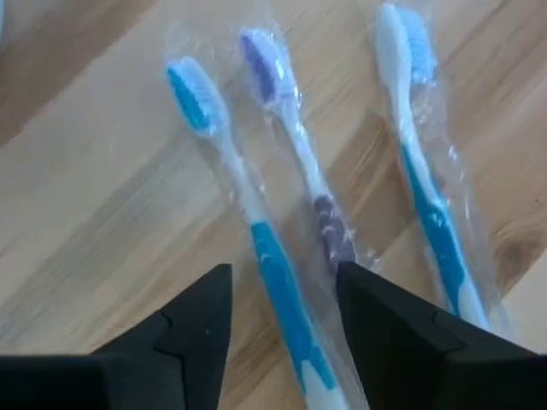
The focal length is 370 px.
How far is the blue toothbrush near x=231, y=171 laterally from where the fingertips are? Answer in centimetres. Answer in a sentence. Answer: Relative to the jaws, the side-to-side position of the blue toothbrush near x=231, y=171 is 1.9 centimetres left.
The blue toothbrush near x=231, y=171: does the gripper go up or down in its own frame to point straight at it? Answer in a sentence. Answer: To aim directly at the blue toothbrush near x=231, y=171, the end effector must shift, in its own frame, up.
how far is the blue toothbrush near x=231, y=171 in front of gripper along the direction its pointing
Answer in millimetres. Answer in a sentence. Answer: The remaining forward travel before the fingers are even with the blue toothbrush near x=231, y=171 is 38 millimetres.
